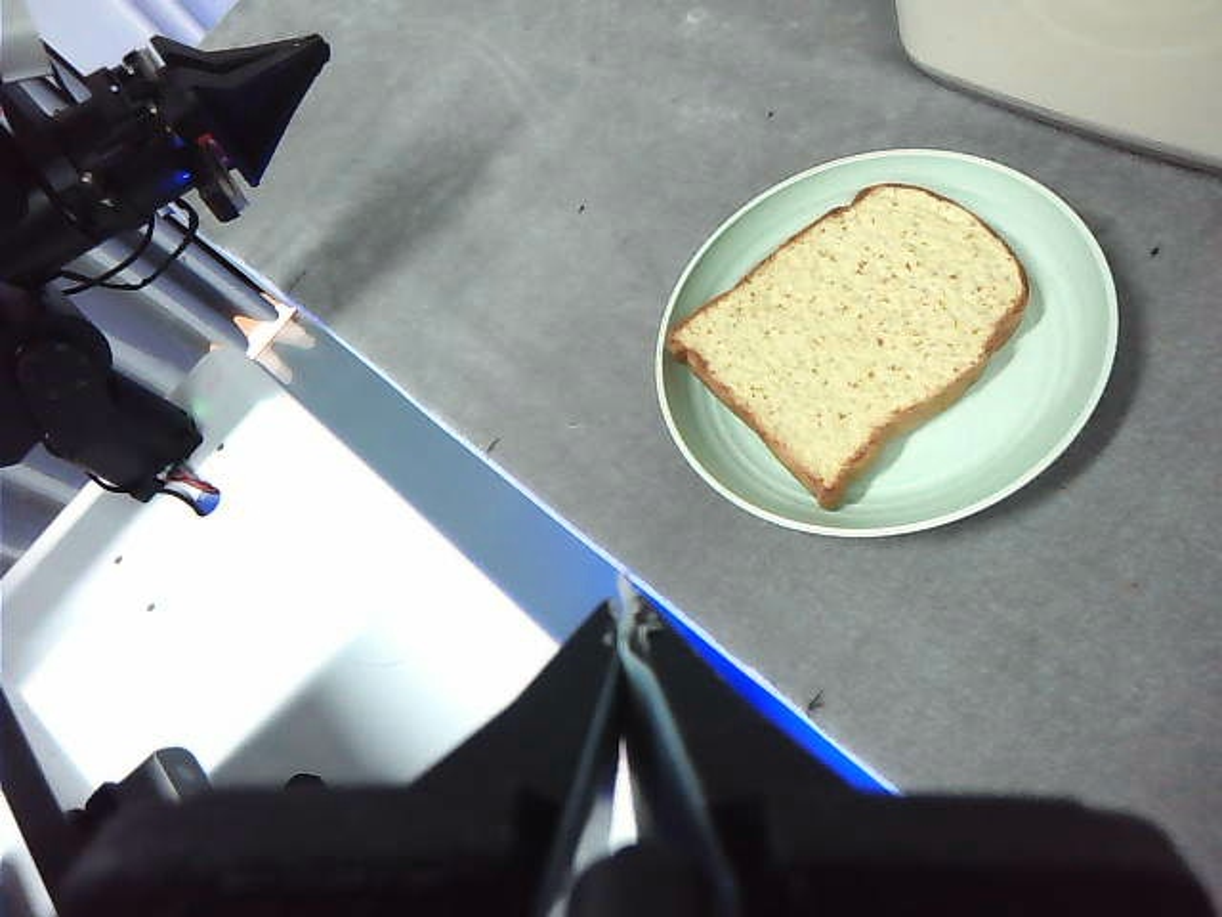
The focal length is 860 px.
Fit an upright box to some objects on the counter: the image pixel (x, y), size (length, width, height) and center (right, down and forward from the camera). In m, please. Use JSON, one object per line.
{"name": "light green plate", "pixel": [1041, 390], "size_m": [0.191, 0.187, 0.024], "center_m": [0.119, -0.054, 0.393]}

